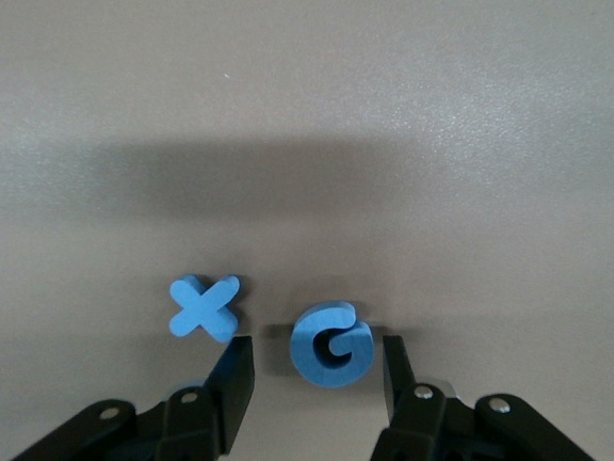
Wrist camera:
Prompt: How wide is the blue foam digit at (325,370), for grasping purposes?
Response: 3.1 centimetres

